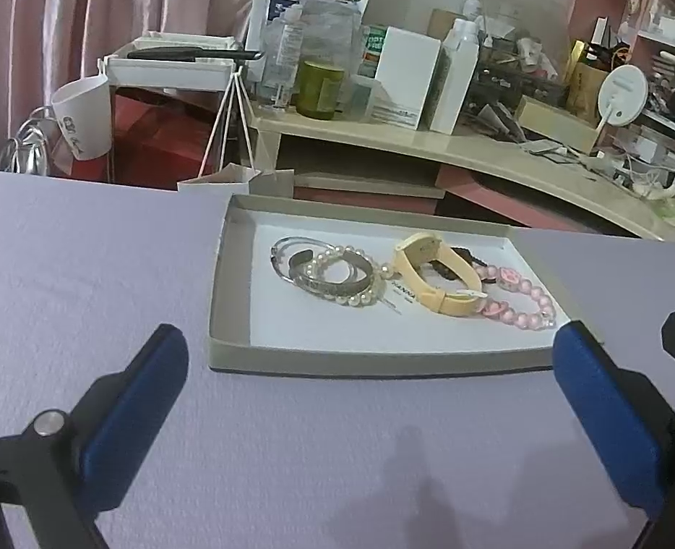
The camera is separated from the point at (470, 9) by 98cm.
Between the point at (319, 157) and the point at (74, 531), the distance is 81cm.
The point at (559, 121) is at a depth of 94cm.
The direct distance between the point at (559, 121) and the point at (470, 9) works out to 38cm.
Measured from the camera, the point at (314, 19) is 70cm away.
